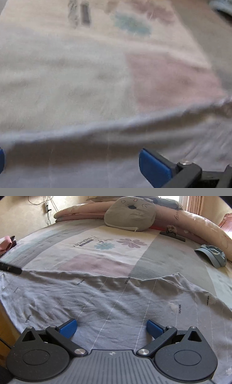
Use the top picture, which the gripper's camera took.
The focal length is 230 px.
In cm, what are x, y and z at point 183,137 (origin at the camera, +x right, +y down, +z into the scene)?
(7.4, 4.6, 23.5)

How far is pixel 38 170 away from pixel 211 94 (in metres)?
0.266

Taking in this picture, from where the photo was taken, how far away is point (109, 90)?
250mm

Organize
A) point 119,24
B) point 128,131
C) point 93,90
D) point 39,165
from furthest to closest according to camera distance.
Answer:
point 119,24
point 93,90
point 128,131
point 39,165

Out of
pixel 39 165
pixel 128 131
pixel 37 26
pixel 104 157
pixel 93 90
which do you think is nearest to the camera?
pixel 39 165

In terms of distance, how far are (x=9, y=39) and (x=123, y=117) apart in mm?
161

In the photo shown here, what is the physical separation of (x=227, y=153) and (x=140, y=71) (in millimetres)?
152

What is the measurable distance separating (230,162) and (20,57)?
27.2cm

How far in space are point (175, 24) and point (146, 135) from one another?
0.311 m

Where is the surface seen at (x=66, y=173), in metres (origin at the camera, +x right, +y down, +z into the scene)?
(-0.037, 0.063, 0.168)

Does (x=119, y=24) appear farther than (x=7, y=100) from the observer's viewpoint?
Yes

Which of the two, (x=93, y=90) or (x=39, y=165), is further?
(x=93, y=90)

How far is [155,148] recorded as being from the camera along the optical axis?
21.3cm

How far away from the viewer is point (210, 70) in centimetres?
37.1

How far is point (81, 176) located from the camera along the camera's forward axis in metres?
0.171

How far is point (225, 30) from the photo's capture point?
1.856 ft

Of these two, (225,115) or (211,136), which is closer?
(211,136)

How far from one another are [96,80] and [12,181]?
0.143 m

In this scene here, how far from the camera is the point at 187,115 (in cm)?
25.3

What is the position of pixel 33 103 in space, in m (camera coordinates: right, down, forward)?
(-0.076, 0.009, 0.204)

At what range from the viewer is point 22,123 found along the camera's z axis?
186 millimetres

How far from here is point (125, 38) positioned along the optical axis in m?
0.339

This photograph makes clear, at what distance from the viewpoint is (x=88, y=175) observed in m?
0.174
